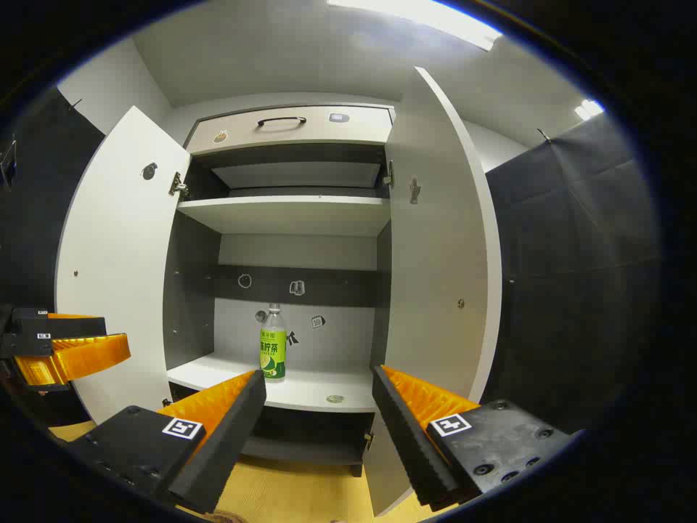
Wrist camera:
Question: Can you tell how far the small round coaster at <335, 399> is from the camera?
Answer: 39.2cm

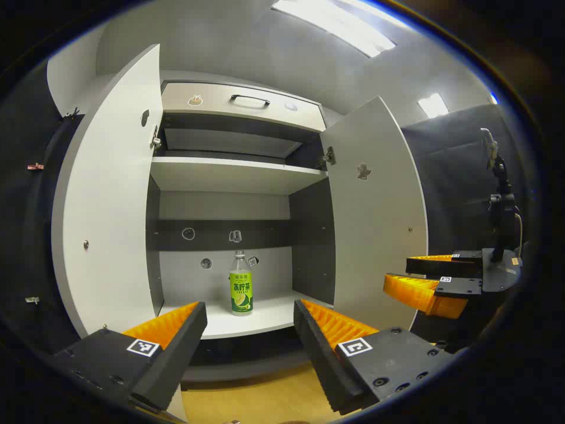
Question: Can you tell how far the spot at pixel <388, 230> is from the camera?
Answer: 35.0cm

